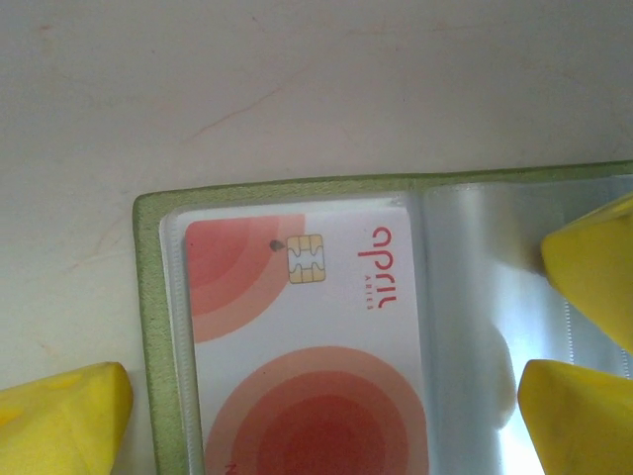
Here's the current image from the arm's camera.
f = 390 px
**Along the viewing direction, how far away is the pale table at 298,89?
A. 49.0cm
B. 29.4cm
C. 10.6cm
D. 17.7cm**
C

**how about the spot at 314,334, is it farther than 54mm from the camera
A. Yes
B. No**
A

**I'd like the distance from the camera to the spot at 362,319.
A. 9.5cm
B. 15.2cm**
A

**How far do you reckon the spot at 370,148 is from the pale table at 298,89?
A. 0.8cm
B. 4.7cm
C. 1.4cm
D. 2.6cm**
D

